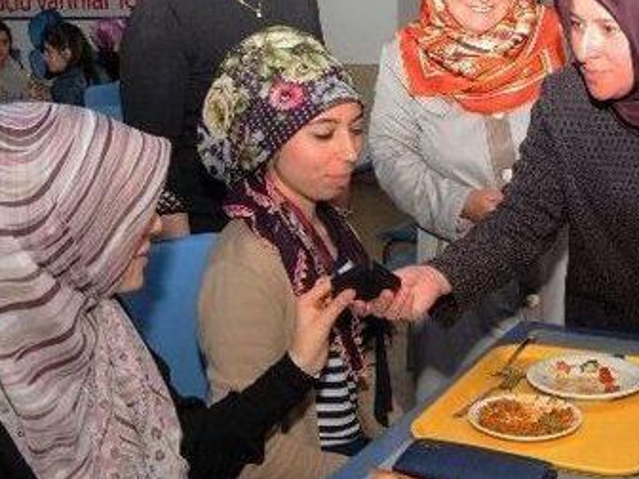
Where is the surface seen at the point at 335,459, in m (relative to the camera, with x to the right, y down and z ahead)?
(0.03, 0.38, 1.90)

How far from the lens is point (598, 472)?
147cm

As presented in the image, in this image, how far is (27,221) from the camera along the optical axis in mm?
1386

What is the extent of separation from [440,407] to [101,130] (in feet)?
2.17

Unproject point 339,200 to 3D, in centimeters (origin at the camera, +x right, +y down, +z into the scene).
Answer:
(4, -8, 216)

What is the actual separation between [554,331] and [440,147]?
69cm

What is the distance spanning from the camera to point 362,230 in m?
6.33

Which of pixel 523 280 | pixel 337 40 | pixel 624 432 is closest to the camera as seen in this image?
pixel 624 432

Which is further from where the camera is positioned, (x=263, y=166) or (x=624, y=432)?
(x=263, y=166)

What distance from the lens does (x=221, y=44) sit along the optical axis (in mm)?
2540

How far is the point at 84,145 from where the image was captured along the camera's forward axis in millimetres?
1447

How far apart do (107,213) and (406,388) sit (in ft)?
7.57

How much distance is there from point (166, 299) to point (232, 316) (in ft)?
1.19

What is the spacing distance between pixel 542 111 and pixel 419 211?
26.3 inches

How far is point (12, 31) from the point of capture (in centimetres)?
832

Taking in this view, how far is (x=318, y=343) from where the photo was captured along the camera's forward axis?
1.70 metres

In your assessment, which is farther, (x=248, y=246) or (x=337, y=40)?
(x=337, y=40)

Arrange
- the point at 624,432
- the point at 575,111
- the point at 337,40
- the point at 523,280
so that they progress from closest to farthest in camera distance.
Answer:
the point at 624,432, the point at 575,111, the point at 523,280, the point at 337,40

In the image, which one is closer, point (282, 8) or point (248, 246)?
point (248, 246)

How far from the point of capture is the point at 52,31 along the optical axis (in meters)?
6.29

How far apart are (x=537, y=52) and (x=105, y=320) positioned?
4.75 ft

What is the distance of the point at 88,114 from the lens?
1.49 m

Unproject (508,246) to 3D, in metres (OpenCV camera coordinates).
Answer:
(0.35, 0.01, 2.04)
